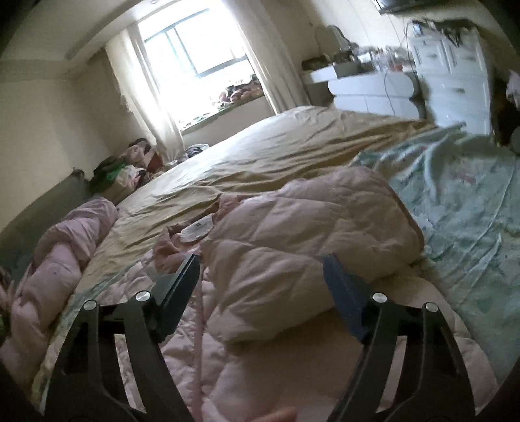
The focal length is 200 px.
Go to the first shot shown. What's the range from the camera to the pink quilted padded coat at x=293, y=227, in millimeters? The pink quilted padded coat at x=293, y=227 sits about 199 millimeters away.
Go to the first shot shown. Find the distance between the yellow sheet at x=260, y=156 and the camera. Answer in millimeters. Its depth is about 734 millimeters.
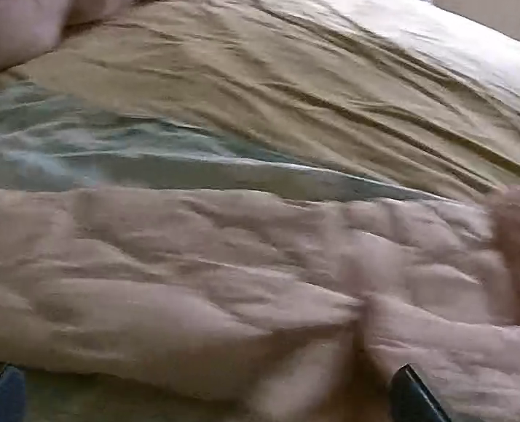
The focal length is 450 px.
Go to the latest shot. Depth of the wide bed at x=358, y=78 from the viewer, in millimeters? It's about 663 millimeters away.
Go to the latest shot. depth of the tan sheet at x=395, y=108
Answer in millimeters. 593 millimeters from the camera.
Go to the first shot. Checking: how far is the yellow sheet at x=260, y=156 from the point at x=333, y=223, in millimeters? It comes to 588 millimeters.
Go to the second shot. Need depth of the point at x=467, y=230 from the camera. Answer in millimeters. About 364 millimeters from the camera.
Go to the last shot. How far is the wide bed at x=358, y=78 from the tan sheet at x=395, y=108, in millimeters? About 99 millimeters, straight-line.
